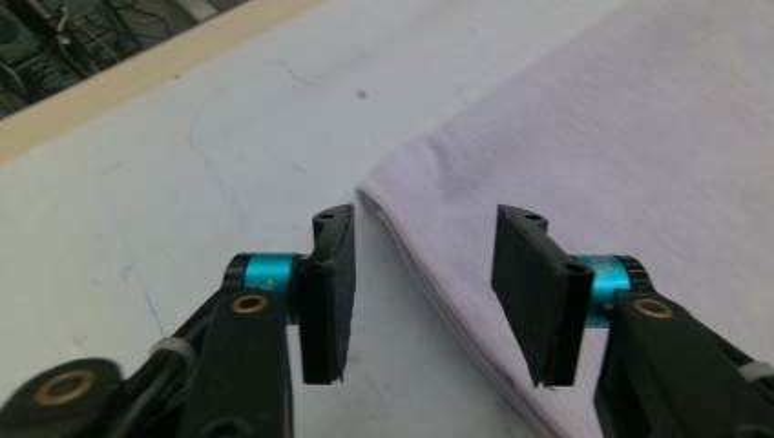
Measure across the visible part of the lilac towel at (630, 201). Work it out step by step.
Actual size: about 15.4 cm
Edge pixels: (541, 60), (708, 324)
Apparent size = sqrt((708 - 541)^2 + (324 - 60)^2) = 312 px
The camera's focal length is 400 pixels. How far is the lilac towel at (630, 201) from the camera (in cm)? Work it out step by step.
Depth = focal length * actual size / apparent size = 400 * 15.4 / 312 = 19.7 cm
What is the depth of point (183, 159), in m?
0.214
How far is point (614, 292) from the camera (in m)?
0.075
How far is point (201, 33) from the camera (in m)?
0.281
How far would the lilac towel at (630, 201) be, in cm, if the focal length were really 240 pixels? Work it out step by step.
Depth = focal length * actual size / apparent size = 240 * 15.4 / 312 = 11.8 cm
